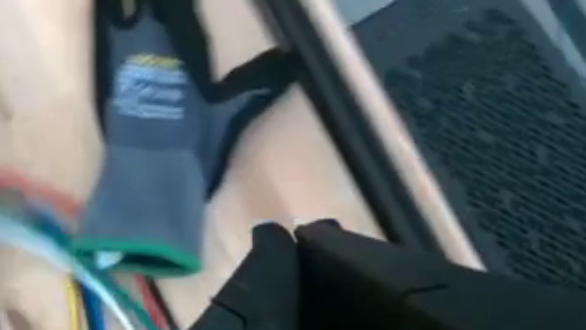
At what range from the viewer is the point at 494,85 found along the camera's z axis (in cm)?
73.5

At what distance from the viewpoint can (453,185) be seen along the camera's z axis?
27.63 inches

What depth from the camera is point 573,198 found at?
72.5 centimetres

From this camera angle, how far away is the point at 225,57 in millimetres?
395

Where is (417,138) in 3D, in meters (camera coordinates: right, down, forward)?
(0.138, -0.031, 0.704)

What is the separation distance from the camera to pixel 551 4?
147.0 cm

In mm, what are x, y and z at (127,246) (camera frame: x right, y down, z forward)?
(-91, 44, 327)

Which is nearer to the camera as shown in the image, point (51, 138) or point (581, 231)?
point (51, 138)

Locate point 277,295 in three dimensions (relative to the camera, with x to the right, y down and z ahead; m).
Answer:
(-0.002, 0.016, 0.076)

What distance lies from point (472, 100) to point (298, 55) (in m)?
0.386

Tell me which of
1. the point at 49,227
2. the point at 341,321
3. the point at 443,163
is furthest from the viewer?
the point at 443,163

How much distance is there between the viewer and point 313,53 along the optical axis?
394 mm

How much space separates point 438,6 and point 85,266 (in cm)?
54.6

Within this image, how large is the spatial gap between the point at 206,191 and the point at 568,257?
19.86 inches

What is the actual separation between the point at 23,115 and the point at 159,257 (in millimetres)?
124

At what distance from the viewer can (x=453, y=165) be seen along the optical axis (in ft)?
2.318

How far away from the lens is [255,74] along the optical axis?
38.3 cm

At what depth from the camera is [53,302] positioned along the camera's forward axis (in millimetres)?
346

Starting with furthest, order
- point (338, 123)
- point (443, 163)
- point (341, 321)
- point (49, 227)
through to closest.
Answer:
point (443, 163) → point (338, 123) → point (49, 227) → point (341, 321)

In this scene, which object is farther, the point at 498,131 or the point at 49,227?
the point at 498,131

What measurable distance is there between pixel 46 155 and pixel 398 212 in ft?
0.720

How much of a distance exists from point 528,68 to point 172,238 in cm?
56.1
